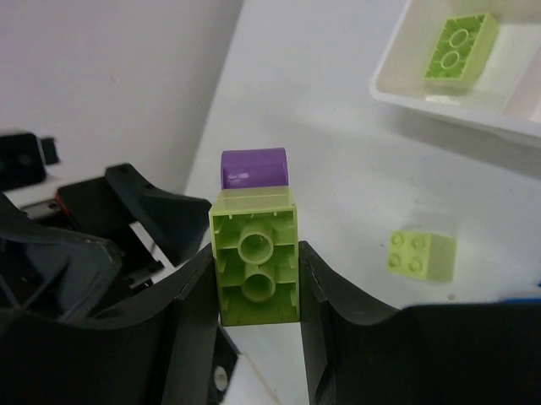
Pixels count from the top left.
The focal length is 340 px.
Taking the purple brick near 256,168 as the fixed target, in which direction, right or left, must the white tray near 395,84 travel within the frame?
left
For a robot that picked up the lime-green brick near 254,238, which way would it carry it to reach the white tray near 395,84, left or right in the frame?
right
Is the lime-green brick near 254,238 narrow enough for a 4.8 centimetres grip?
yes
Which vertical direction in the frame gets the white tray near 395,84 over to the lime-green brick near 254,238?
down
